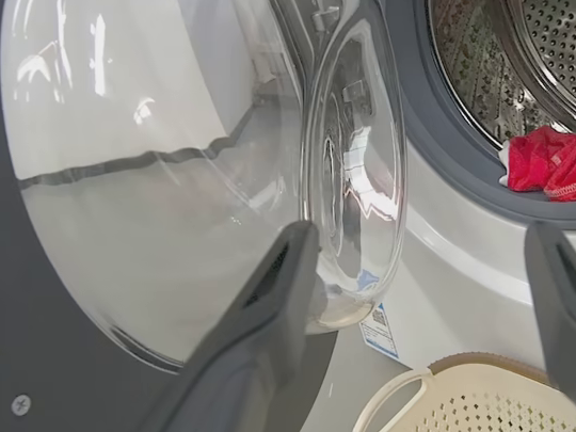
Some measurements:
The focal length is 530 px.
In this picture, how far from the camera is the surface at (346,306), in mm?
Roughly 299 mm.
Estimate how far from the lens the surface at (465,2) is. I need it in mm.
That's 698 mm.
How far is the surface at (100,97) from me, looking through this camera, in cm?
Its depth is about 23.3 cm.
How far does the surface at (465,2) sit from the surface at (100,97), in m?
Approximately 0.623 m.
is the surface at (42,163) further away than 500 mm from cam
No.
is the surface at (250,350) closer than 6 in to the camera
Yes.
